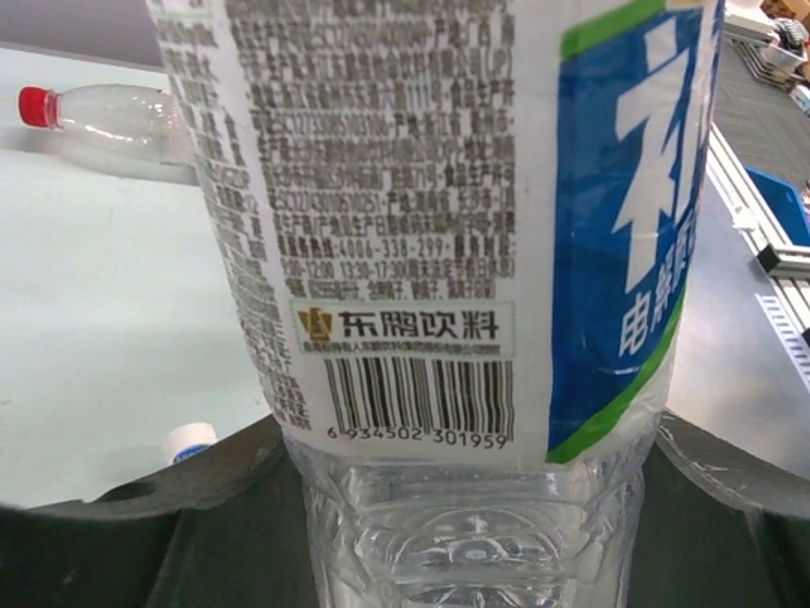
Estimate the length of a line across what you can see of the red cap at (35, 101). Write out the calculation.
True size ≈ 3.1 cm
Opposite edges: (35, 87), (35, 126)
Size in the image = 126 - 87 = 39 px
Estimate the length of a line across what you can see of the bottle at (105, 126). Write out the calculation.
True size ≈ 5.8 cm
Opposite edges: (102, 150), (112, 83)
Size in the image = sqrt((112 - 102)^2 + (150 - 83)^2) = 68 px
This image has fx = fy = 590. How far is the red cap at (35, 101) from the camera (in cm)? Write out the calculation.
Depth = focal length * true size / size in the image = 590 * 3.1 / 39 = 46.9 cm
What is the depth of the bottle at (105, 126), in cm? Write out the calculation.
Depth = focal length * true size / size in the image = 590 * 5.8 / 68 = 50.3 cm
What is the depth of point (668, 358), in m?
0.082
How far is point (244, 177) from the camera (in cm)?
6.3
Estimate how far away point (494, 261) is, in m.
0.065
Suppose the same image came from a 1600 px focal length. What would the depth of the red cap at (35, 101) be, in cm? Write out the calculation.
Depth = focal length * true size / size in the image = 1600 * 3.1 / 39 = 127.2 cm
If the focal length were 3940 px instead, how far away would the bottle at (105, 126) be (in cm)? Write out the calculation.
Depth = focal length * true size / size in the image = 3940 * 5.8 / 68 = 336.1 cm
